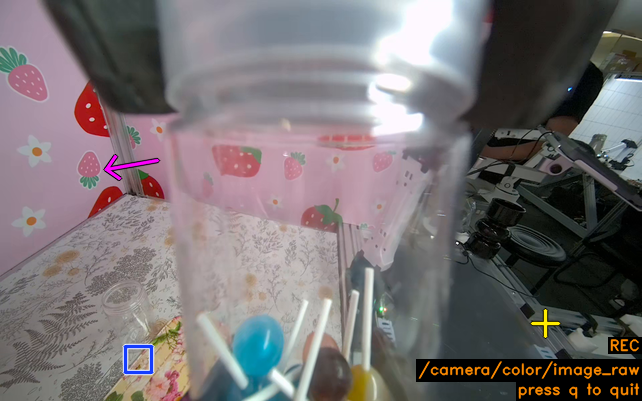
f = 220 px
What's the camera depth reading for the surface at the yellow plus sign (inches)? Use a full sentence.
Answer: The depth at the surface at the yellow plus sign is 23.4 in.
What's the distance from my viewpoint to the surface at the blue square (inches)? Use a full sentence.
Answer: The surface at the blue square sits 15.1 in from the camera.
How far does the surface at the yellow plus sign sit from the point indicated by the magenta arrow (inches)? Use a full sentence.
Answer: The actual distance between the point indicated by the magenta arrow and the surface at the yellow plus sign is close to 51.0 in.
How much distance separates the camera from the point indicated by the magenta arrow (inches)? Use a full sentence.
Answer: The point indicated by the magenta arrow has a depth from the camera of 26.2 in.
